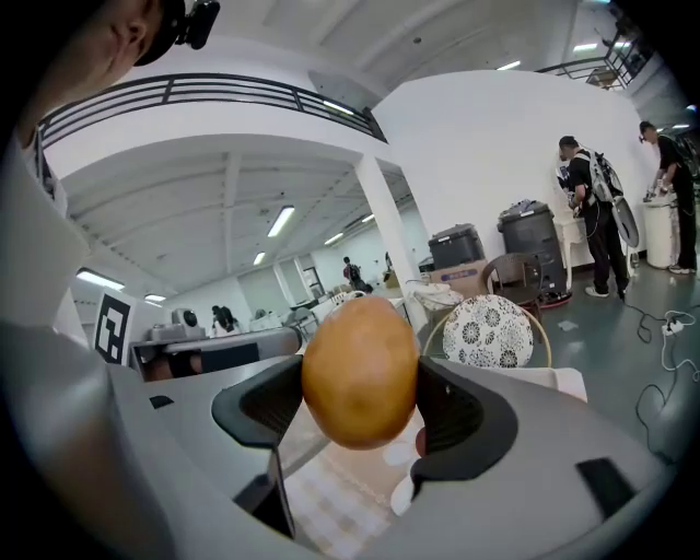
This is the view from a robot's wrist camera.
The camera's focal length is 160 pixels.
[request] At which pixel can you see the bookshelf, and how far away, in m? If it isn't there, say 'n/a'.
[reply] n/a
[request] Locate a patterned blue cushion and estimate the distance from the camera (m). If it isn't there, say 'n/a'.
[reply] n/a
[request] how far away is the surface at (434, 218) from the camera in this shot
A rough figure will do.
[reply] 2.3 m
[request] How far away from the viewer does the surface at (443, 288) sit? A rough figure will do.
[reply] 1.4 m
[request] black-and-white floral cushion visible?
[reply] Yes
